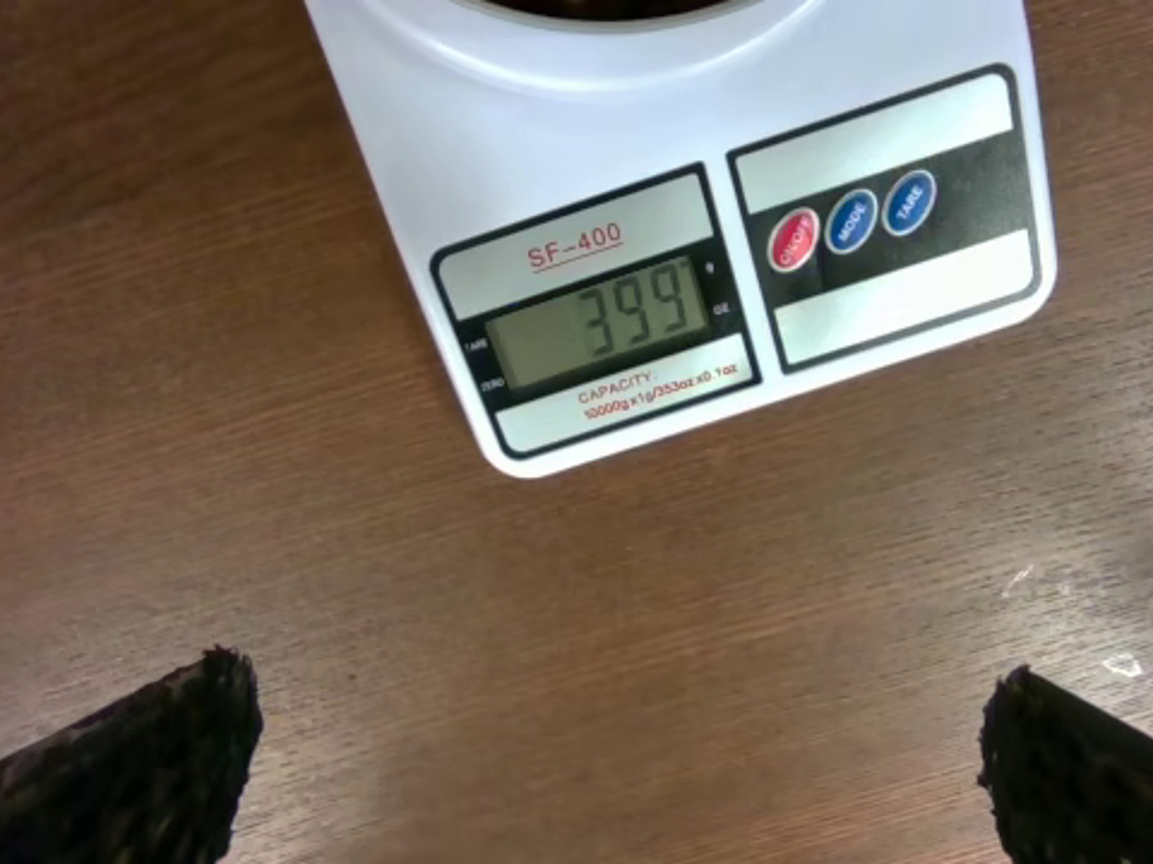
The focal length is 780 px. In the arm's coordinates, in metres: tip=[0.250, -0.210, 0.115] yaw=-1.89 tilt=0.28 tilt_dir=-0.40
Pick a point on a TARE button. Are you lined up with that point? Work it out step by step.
TARE button: pixel (791, 243)
Where the gripper would land: (622, 474)
Gap right in the image ≈ 0.039 m
Gap up in the image ≈ 0.063 m
Image right, in the arm's axes = (cos(yaw), sin(yaw)) = (cos(-1.89), sin(-1.89)) = (-0.314, -0.949)
Image up, in the arm's axes = (-sin(yaw), cos(yaw)) = (0.949, -0.314)
Move = gap right × image right + gap up × image up = 0.039 × (-0.314, -0.949) + 0.063 × (0.949, -0.314) = (0.048, -0.057) m
Goal = tip + move = (0.250, -0.210) + (0.048, -0.057) = (0.298, -0.267) m
Distance to move = √(0.048² + (-0.057)²) = 0.075 m
Lined up (within 0.02 m)? 0.075 ≥ 0.02, so no
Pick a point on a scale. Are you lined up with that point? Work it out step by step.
Scale: pixel (717, 195)
Where the gripper would land: (622, 474)
Gap right in the image ≈ 0.021 m
Gap up in the image ≈ 0.072 m
Image right, in the arm's axes = (cos(yaw), sin(yaw)) = (cos(-1.89), sin(-1.89)) = (-0.314, -0.949)
Image up, in the arm's axes = (-sin(yaw), cos(yaw)) = (0.949, -0.314)
Move = gap right × image right + gap up × image up = 0.021 × (-0.314, -0.949) + 0.072 × (0.949, -0.314) = (0.062, -0.043) m
Goal = tip + move = (0.250, -0.210) + (0.062, -0.043) = (0.312, -0.253) m
Distance to move = √(0.062² + (-0.043)²) = 0.075 m
Lined up (within 0.02 m)? 0.075 ≥ 0.02, so no
